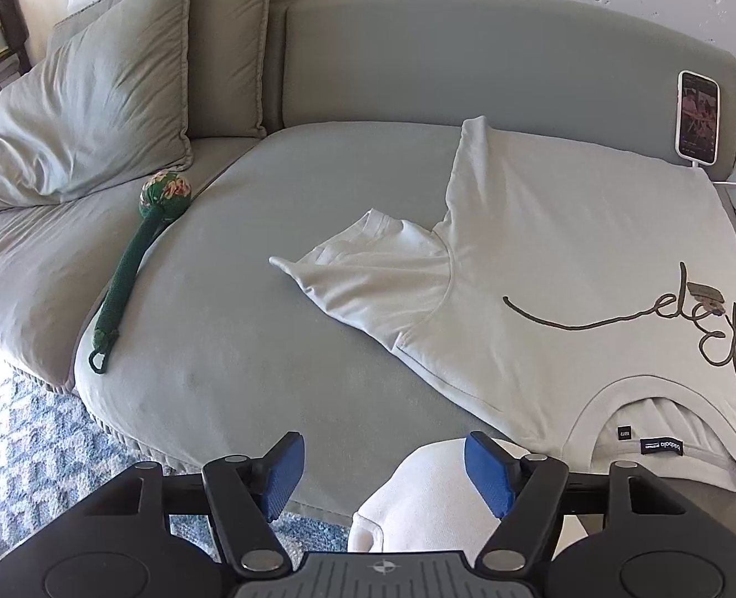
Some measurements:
Need depth of the grey sofa at pixel (226, 351) from the camera. In meters, please. A rough figure will do. about 0.33 meters
Guess how far pixel (661, 221) is from the lens. In meters, please. A rough figure will do. about 0.43 meters
Guess how far pixel (108, 368) is from the lens. In meters, please. A rough figure will do. about 0.35 meters
For my depth test, please say which of the green mallet at pixel (132, 251) and pixel (366, 165) is the farther object. pixel (366, 165)
Work out how far the green mallet at pixel (132, 251) is from pixel (502, 333). In meters, please. A rough figure will do. about 0.44 meters
Estimate the true distance between the grey sofa at pixel (226, 351) and pixel (242, 233). In meters, please. A rough figure will do. about 0.19 meters
From where the camera is, is pixel (613, 447) the more distant one compared to pixel (502, 333)? no
Of pixel (242, 233) and pixel (632, 299), is the latter farther from the camera? no
